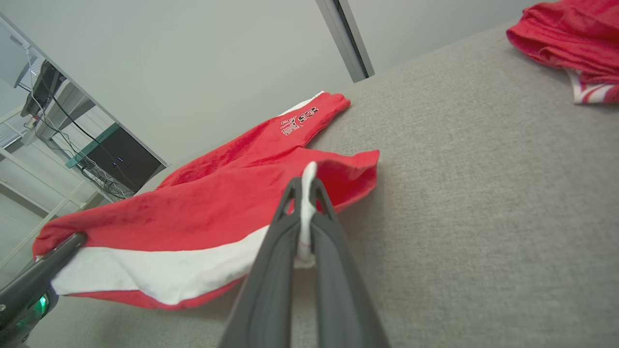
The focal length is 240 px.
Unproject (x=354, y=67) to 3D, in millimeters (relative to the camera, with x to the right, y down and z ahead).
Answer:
(129, -288, 664)

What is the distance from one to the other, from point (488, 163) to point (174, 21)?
0.839 m

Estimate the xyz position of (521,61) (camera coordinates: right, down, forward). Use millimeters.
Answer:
(204, -105, 219)

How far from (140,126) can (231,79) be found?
1.828 feet

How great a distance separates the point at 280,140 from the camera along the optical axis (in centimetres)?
31.8

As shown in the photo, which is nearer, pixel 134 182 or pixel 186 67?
pixel 186 67

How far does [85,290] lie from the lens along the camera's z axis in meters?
0.173

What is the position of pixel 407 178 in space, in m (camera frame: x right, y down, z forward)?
(0.078, 0.005, 0.187)

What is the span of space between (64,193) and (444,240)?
2.962 meters

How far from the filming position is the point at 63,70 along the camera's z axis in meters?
0.889

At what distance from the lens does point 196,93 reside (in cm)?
83.5

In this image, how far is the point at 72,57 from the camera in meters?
0.834

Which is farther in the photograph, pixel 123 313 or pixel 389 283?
pixel 123 313

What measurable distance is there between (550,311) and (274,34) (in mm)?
722

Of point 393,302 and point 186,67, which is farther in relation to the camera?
point 186,67

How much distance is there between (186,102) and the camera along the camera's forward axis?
2.876 feet

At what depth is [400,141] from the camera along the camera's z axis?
8.68 inches

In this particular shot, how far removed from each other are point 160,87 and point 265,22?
487 mm

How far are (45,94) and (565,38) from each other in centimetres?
159.3

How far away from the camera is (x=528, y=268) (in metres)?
0.114

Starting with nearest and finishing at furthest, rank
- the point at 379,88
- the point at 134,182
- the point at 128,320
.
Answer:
the point at 128,320, the point at 379,88, the point at 134,182

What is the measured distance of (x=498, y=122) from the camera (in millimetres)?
181

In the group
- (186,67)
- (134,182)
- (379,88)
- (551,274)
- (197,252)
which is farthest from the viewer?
(134,182)
